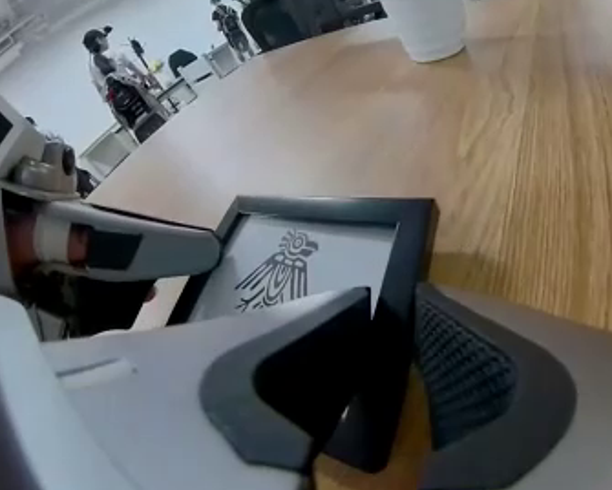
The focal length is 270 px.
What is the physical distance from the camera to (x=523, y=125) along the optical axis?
5.43 inches

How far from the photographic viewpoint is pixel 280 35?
927 millimetres

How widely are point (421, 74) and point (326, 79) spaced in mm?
181

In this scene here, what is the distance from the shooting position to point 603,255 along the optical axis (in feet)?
0.27

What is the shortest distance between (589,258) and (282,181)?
238mm

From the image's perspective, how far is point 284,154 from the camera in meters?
0.29

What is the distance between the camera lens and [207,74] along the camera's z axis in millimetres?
1523

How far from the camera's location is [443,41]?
22.1cm

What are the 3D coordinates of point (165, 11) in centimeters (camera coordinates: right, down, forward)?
(-319.9, -417.9, 428.6)

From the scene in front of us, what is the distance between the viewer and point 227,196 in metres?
0.30

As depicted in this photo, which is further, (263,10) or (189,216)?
(263,10)

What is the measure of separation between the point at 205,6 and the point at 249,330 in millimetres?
6953

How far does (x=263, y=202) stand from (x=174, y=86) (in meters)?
3.00

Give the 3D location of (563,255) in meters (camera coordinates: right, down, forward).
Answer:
(0.114, 0.014, 0.094)

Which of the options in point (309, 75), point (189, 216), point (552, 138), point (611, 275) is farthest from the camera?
point (309, 75)

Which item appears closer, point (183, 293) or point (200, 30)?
point (183, 293)

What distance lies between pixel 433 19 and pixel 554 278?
0.910 ft

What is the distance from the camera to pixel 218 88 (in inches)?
31.72

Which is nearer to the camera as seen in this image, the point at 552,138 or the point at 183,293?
the point at 552,138

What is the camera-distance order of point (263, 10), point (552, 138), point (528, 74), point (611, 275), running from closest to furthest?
1. point (611, 275)
2. point (552, 138)
3. point (528, 74)
4. point (263, 10)

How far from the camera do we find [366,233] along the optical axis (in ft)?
0.44

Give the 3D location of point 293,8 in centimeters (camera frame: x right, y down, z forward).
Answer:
(-10.3, -78.5, 74.7)
